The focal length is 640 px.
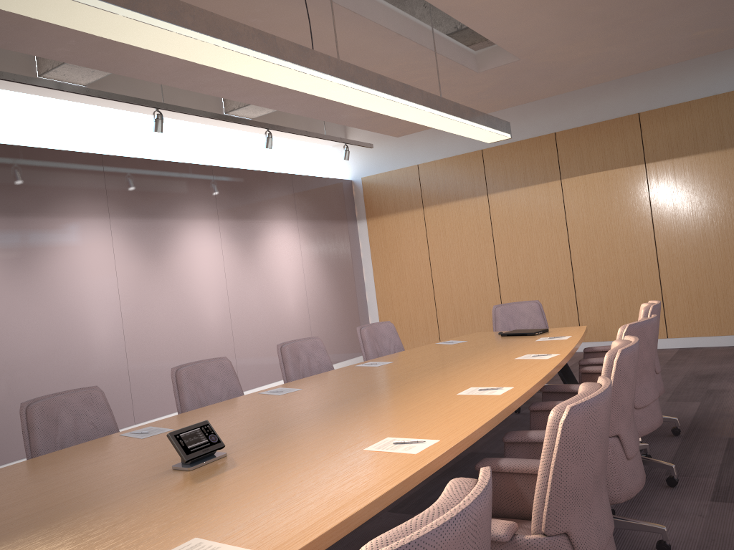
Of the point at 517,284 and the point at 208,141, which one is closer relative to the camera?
the point at 208,141

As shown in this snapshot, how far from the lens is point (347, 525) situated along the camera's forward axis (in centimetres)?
166

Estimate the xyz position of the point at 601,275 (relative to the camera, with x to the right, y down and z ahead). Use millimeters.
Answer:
(3139, 5, 8526)

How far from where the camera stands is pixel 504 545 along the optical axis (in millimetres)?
1792

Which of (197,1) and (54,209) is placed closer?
(197,1)

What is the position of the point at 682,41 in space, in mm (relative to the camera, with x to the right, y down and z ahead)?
(2769, -2057, 5587)

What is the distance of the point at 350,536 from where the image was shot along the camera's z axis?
3.42 m

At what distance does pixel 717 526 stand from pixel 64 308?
5.73 meters

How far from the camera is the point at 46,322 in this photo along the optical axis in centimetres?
610

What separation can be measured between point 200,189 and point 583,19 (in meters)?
4.90

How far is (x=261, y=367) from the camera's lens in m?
8.44

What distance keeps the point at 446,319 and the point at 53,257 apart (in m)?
5.69

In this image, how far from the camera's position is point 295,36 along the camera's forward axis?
4.40 metres

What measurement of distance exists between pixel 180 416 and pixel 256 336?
4996 millimetres

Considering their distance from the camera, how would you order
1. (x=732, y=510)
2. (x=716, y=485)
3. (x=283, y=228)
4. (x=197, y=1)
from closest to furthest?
(x=732, y=510) → (x=716, y=485) → (x=197, y=1) → (x=283, y=228)

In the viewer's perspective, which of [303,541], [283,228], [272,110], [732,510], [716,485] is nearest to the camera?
[303,541]

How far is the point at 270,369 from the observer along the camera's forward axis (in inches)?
337

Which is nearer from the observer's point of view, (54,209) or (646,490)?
(646,490)

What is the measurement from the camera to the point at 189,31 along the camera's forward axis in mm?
2504

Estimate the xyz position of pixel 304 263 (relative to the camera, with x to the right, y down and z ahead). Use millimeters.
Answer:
(-918, -175, 9407)

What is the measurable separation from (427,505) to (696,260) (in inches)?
228

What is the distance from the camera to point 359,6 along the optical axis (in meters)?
4.19

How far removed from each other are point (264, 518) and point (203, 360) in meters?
2.76
